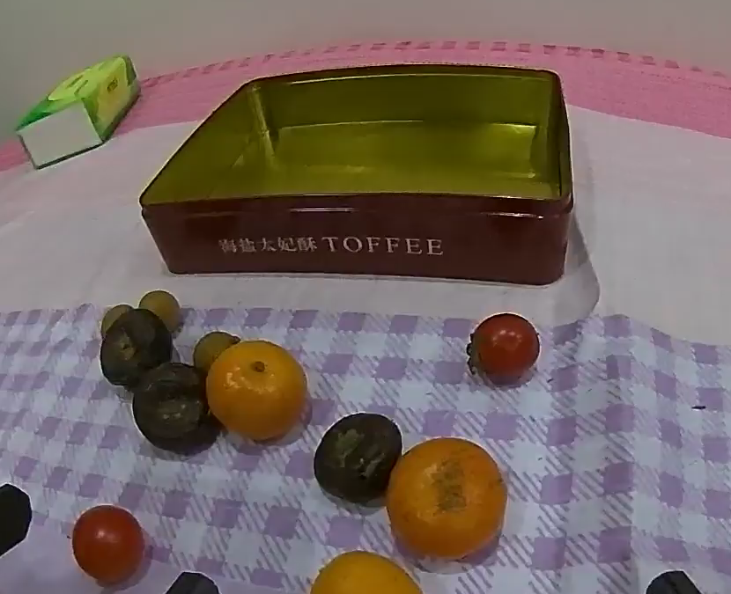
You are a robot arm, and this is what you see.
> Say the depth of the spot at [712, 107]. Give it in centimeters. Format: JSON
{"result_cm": 41}
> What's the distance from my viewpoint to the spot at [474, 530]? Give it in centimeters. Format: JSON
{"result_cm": 16}
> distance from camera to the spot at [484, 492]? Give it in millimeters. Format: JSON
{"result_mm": 164}
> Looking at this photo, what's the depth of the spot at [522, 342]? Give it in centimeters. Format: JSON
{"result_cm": 22}
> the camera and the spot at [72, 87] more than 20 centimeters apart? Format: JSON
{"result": true}
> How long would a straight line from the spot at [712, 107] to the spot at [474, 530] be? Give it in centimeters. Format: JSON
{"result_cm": 45}
